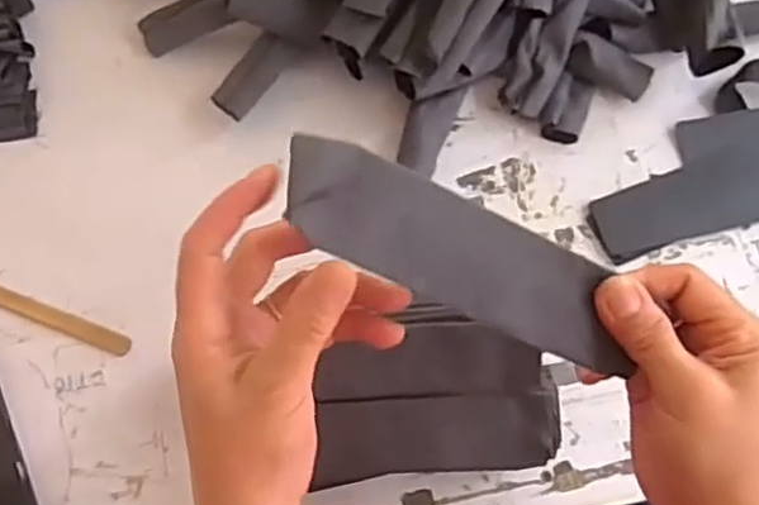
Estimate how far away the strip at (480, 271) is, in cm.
34.4
